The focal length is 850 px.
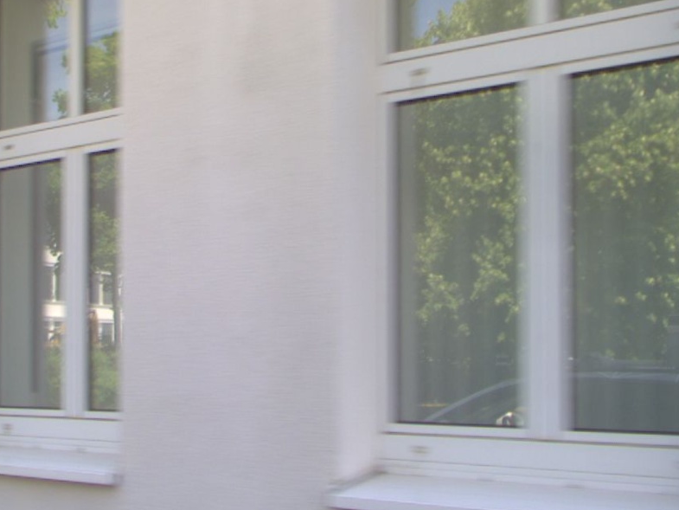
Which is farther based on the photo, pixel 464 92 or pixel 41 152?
pixel 41 152

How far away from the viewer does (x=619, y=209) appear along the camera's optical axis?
3.34 m

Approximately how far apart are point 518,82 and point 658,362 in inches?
42.2

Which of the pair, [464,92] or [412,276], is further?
[412,276]

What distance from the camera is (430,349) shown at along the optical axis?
355 cm

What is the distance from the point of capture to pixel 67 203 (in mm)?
3782

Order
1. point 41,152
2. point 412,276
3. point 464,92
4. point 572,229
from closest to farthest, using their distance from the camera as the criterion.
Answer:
point 572,229 < point 464,92 < point 412,276 < point 41,152

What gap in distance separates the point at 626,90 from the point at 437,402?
1.32m

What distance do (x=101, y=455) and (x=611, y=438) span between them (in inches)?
80.6

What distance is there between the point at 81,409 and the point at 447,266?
1690mm

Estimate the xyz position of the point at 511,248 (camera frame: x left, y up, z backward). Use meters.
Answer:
(-0.66, 0.01, -3.48)

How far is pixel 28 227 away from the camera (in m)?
4.33

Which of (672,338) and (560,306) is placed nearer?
(560,306)

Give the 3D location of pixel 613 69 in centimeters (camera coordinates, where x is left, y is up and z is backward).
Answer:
(-85, 56, -294)

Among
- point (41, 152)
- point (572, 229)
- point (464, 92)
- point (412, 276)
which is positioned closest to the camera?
point (572, 229)

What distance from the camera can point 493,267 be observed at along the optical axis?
11.4ft

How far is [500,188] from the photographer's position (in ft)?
11.6

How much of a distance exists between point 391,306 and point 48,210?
9.78 ft

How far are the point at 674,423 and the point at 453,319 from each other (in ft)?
2.85

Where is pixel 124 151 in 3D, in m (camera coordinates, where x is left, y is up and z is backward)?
(0.91, 0.42, -3.54)

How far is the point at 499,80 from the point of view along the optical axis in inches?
121

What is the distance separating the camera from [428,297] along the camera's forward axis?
3.48 meters

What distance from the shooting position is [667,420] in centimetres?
319
